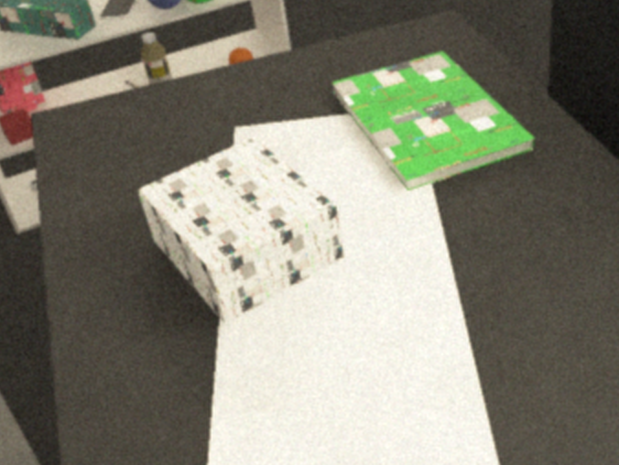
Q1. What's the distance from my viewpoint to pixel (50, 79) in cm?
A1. approximately 271.4 centimeters

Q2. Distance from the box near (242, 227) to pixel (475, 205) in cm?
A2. approximately 26.0 centimeters

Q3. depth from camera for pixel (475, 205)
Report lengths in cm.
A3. approximately 89.6 centimeters

